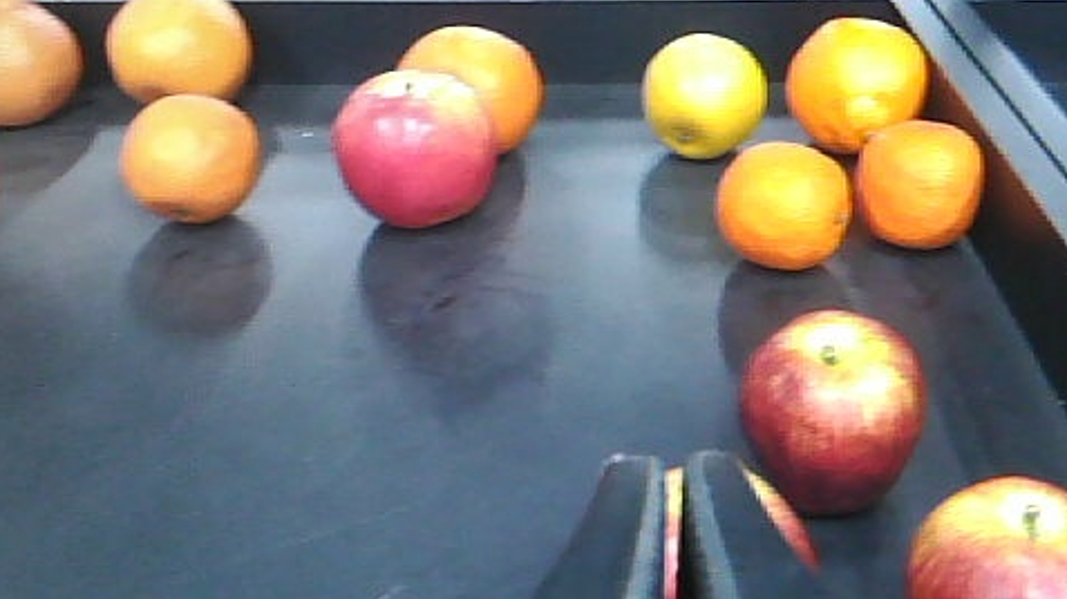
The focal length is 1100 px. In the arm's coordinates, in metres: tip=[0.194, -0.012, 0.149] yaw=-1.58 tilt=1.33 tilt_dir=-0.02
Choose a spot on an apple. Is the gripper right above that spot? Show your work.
Apple: pixel (1021, 582)
Going straight down, the gripper lands: below the image
Offset right in the image ≈ 0.122 m
Offset up in the image ≈ 0.143 m
Image right, in the arm's axes = (cos(yaw), sin(yaw)) = (cos(-1.58), sin(-1.58)) = (-0.009, -1.000)
Image up, in the arm's axes = (-sin(yaw), cos(yaw)) = (1.000, -0.009)
Move = offset right · image right + offset up · image up = 0.122 · (-0.009, -1.000) + 0.143 · (1.000, -0.009) = (0.142, -0.123) m
New position = tip + move = (0.194, -0.012) + (0.142, -0.123) = (0.336, -0.135) m
Distance to move = √(0.142² + (-0.123)²) = 0.188 m
Lined up (within 0.02 m)? 0.188 ≥ 0.02, so no
